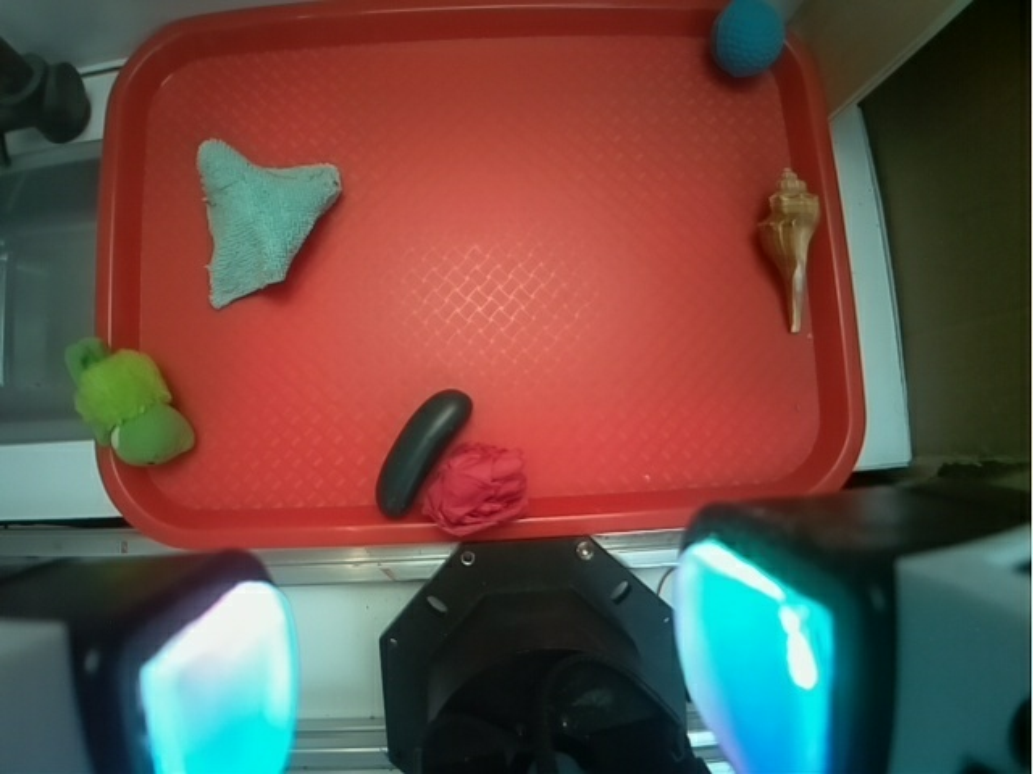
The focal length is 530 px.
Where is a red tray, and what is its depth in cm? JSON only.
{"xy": [485, 212], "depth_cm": 30.7}
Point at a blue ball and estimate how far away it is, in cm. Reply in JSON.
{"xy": [748, 36], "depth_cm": 28.3}
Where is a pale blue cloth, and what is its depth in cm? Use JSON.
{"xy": [255, 218], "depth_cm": 28.7}
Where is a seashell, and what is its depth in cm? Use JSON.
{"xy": [793, 239], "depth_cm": 28.1}
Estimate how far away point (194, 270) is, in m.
0.304
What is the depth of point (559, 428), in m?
0.299
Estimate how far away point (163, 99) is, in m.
0.311
